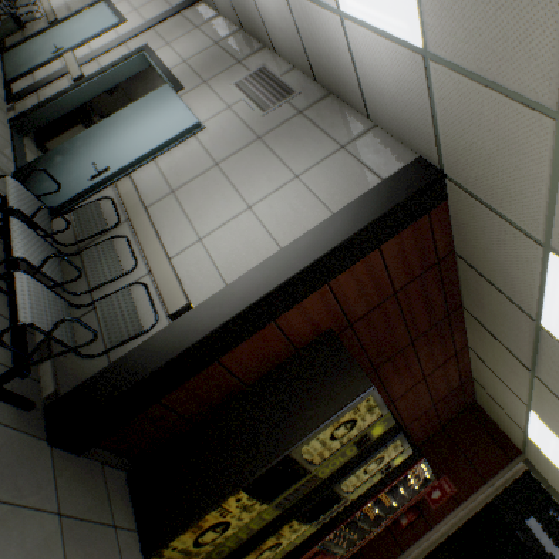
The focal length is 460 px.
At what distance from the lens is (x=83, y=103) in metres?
6.85

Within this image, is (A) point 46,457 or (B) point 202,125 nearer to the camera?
(A) point 46,457

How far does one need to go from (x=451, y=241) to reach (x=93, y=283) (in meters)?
3.03

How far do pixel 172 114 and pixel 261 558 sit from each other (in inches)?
172

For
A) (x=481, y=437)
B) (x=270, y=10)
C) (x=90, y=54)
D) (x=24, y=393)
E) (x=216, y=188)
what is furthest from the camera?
(x=90, y=54)

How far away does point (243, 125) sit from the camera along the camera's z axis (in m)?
4.67

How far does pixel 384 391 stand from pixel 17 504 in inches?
142

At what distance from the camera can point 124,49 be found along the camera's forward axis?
23.1 feet

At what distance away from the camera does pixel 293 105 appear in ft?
14.9

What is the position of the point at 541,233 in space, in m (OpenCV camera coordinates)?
(1.62, -0.28, 2.60)

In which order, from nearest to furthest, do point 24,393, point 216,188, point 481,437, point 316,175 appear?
point 24,393 → point 316,175 → point 216,188 → point 481,437

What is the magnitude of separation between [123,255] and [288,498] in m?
2.46

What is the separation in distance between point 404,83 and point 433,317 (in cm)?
257

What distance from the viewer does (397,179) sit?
3.40 meters

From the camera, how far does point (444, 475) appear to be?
263 inches

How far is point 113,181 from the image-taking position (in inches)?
181

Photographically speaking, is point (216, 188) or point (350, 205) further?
point (216, 188)

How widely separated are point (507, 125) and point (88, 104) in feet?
22.9

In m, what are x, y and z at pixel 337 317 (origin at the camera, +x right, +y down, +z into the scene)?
(0.52, 0.32, 3.89)

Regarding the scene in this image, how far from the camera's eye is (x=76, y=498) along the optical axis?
3.19m

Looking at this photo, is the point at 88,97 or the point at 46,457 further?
the point at 88,97

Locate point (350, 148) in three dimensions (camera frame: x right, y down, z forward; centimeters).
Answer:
(64, -115, 386)

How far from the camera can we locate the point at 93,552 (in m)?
3.03
